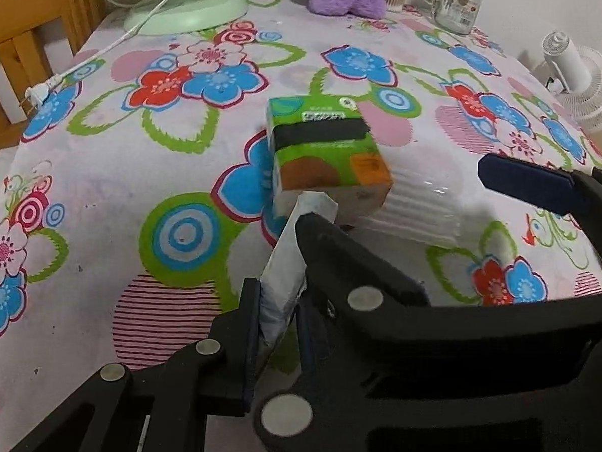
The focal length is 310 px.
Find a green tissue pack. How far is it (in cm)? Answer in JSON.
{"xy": [324, 153], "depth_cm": 14.2}
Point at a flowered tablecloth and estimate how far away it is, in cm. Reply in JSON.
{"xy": [171, 138], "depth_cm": 19.8}
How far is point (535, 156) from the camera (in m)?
0.218
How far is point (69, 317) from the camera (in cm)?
12.3
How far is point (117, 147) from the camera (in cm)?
19.1
